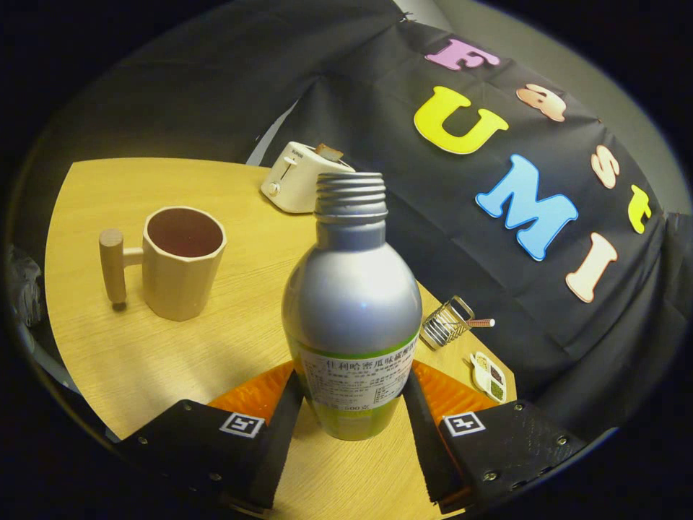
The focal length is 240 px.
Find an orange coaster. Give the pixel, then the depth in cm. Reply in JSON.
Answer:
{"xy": [249, 396], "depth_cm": 9.1}

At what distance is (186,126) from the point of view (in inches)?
22.79

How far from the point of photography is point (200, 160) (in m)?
0.543

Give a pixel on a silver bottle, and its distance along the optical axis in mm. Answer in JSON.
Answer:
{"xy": [350, 303], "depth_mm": 78}

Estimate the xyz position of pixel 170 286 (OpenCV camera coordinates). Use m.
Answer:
(-0.163, 0.026, 0.174)

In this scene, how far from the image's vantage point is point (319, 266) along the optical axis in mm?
85

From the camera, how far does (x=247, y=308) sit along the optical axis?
28.1cm

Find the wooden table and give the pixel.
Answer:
[126, 361]

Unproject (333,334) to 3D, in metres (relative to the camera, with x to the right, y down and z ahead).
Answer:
(-0.005, 0.030, 0.079)

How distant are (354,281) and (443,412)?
0.255 ft

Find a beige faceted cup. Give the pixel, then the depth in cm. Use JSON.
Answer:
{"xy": [184, 263], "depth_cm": 16.5}

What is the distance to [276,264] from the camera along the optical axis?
1.271ft

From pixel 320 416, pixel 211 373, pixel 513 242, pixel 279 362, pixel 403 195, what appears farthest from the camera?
pixel 403 195

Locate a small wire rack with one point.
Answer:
(447, 323)

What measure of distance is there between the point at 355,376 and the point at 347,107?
106.1 cm

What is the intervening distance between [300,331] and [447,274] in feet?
2.415

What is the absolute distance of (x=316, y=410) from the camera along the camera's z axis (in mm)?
114

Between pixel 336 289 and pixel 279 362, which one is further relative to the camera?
pixel 279 362

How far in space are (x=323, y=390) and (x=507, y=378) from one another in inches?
27.06

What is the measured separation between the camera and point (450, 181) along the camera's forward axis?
2.240ft

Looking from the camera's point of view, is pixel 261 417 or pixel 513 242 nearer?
pixel 261 417

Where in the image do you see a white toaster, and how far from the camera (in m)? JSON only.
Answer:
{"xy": [299, 177], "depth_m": 0.505}

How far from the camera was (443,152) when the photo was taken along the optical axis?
67.2 cm
